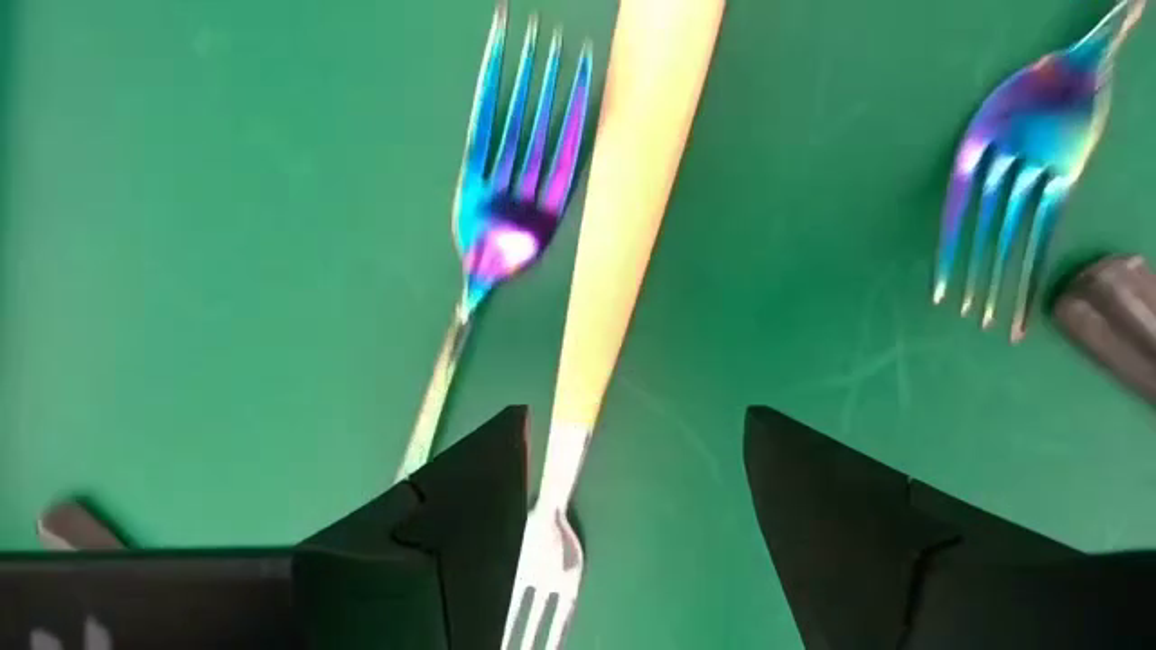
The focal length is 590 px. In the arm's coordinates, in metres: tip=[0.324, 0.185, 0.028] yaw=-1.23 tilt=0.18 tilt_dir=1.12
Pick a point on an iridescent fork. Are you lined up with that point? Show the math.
Iridescent fork: pixel (506, 235)
Spot straight below the gripper: (643, 383)
Offset right in the picture ≈ -0.031 m
Offset up in the picture ≈ 0.034 m
Picture right, in the arm's axes = (cos(yaw), sin(yaw)) = (cos(-1.23), sin(-1.23)) = (0.334, -0.942)
Picture up, in the arm's axes = (-sin(yaw), cos(yaw)) = (0.942, 0.334)
Move = offset right × picture right + offset up × picture up = -0.031 × (0.334, -0.942) + 0.034 × (0.942, 0.334) = (0.022, 0.041) m
Target = tip + move = (0.324, 0.185) + (0.022, 0.041) = (0.346, 0.226) m
Distance to move = √(0.022² + 0.041²) = 0.047 m
Lined up (within 0.02 m)? 0.047 ≥ 0.02, so no
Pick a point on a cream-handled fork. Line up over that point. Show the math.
Cream-handled fork: pixel (605, 271)
Spot straight below the gripper: (643, 383)
Offset right in the picture ≈ -0.008 m
Offset up in the picture ≈ 0.027 m
Picture right, in the arm's axes = (cos(yaw), sin(yaw)) = (cos(-1.23), sin(-1.23)) = (0.334, -0.942)
Picture up, in the arm's axes = (-sin(yaw), cos(yaw)) = (0.942, 0.334)
Move = offset right × picture right + offset up × picture up = -0.008 × (0.334, -0.942) + 0.027 × (0.942, 0.334) = (0.023, 0.017) m
Target = tip + move = (0.324, 0.185) + (0.023, 0.017) = (0.347, 0.202) m
Distance to move = √(0.023² + 0.017²) = 0.029 m
Lined up before moving (within 0.02 m)? 0.029 ≥ 0.02, so no
